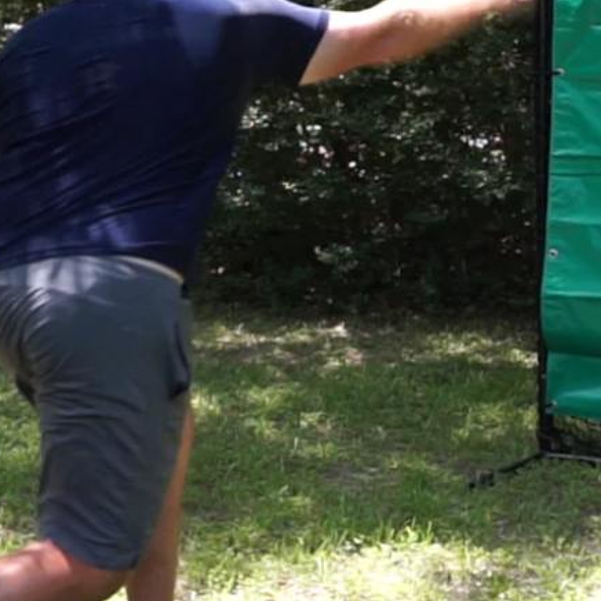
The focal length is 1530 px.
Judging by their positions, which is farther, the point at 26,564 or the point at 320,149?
the point at 320,149

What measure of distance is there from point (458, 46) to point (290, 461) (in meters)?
3.77

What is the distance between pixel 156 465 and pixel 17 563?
35 centimetres

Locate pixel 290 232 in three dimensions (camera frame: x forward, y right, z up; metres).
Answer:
(9.72, -0.07, 0.44)

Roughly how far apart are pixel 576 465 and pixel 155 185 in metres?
3.28

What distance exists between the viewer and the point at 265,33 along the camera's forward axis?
3333 mm

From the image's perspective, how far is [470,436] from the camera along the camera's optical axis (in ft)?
21.6

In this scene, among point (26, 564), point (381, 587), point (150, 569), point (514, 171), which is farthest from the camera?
point (514, 171)

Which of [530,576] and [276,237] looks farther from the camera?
[276,237]

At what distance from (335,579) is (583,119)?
2.23 metres

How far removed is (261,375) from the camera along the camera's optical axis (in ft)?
25.7

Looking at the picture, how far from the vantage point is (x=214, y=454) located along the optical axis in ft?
20.3

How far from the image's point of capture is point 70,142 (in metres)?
3.24

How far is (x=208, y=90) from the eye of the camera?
328cm

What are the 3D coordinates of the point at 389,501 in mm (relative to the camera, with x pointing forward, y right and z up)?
(5507, 316, -715)

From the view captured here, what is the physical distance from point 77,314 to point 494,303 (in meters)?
6.72

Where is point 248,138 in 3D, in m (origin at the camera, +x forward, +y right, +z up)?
(9.34, -0.32, 1.00)

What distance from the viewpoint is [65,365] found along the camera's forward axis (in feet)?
10.3

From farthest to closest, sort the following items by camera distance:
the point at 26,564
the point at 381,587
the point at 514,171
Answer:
the point at 514,171, the point at 381,587, the point at 26,564

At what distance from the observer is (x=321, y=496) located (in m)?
5.54

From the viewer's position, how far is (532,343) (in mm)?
8754

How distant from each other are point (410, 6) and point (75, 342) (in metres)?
1.07

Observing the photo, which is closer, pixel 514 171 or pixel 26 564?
pixel 26 564
